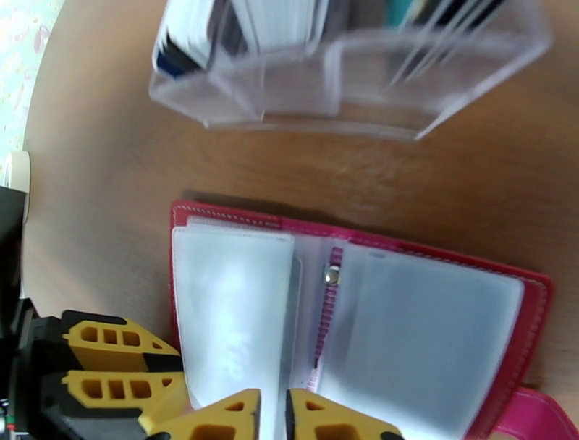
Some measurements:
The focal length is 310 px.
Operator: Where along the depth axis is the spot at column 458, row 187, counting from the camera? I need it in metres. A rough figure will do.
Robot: roughly 0.08 metres
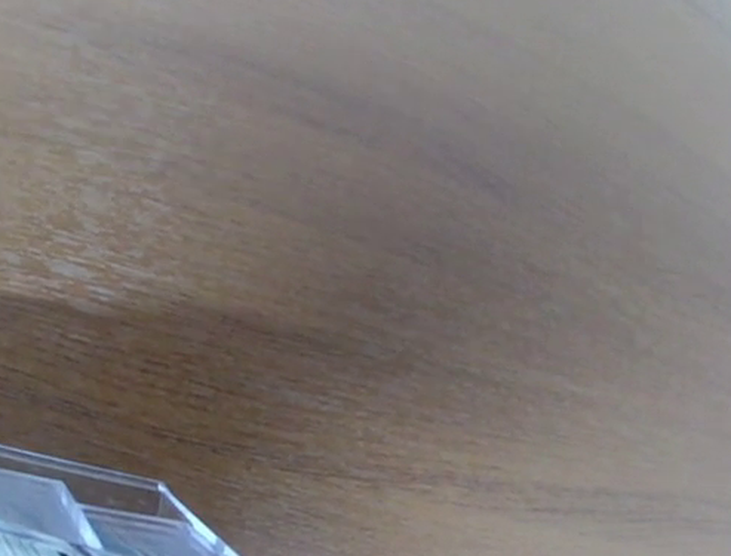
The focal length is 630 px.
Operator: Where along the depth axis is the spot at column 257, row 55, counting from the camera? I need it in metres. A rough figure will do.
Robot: roughly 0.17 metres
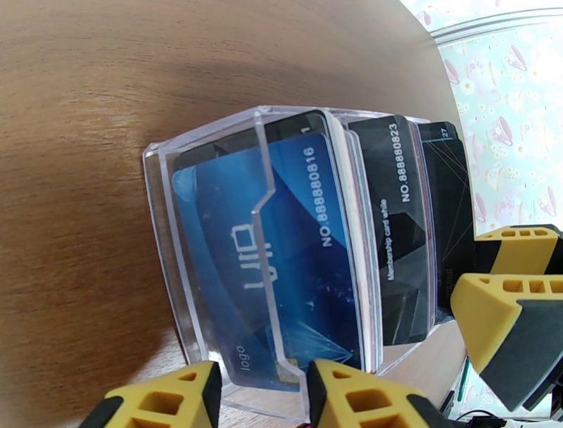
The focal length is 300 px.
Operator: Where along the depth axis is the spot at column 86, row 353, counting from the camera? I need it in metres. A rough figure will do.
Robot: roughly 0.08 metres
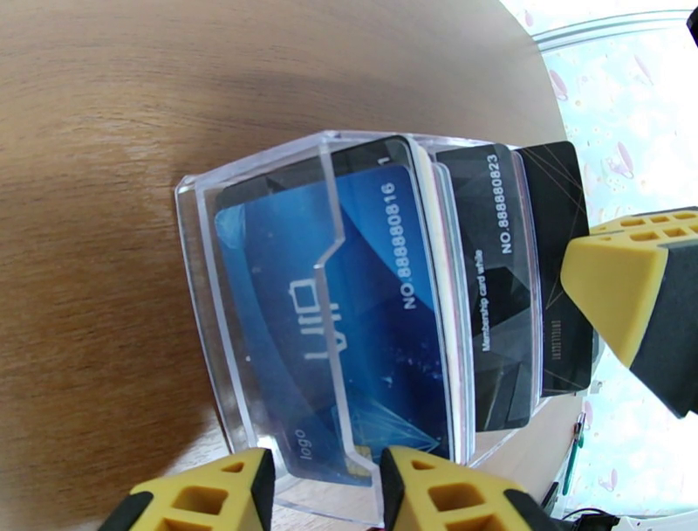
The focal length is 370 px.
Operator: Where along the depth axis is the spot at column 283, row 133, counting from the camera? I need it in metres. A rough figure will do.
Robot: roughly 0.12 metres
